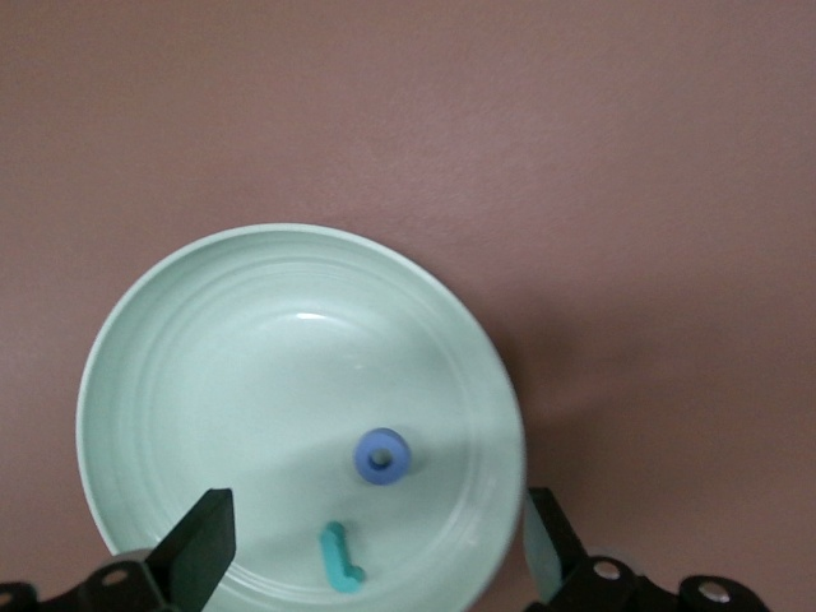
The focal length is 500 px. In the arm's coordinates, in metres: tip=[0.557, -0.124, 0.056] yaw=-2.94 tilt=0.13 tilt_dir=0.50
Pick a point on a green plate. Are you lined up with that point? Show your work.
Green plate: pixel (142, 332)
Going straight down, the gripper lands at: (406, 432)
Offset right in the image ≈ -0.119 m
Offset up in the image ≈ 0.048 m
Image right, in the arm's axes = (cos(yaw), sin(yaw)) = (cos(-2.94), sin(-2.94)) = (-0.980, -0.200)
Image up, in the arm's axes = (-sin(yaw), cos(yaw)) = (0.200, -0.980)
Move = offset right × image right + offset up × image up = -0.119 × (-0.980, -0.200) + 0.048 × (0.200, -0.980) = (0.126, -0.023) m
Target = tip + move = (0.557, -0.124) + (0.126, -0.023) = (0.683, -0.147) m
Length of the move = √(0.126² + (-0.023)²) = 0.128 m
Lined up (within 0.02 m)? 0.128 ≥ 0.02, so no
